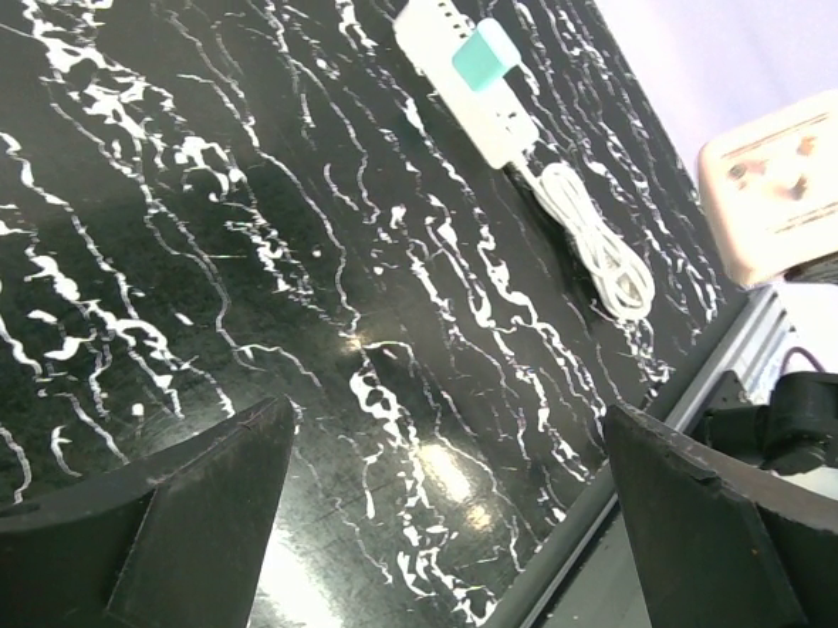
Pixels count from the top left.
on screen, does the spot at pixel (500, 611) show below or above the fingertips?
Below.
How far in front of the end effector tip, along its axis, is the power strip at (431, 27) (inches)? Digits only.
17.2
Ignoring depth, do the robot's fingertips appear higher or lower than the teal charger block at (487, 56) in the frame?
Lower.
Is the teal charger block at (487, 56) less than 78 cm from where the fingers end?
Yes.
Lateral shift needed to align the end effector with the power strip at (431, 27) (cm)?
2.3 left
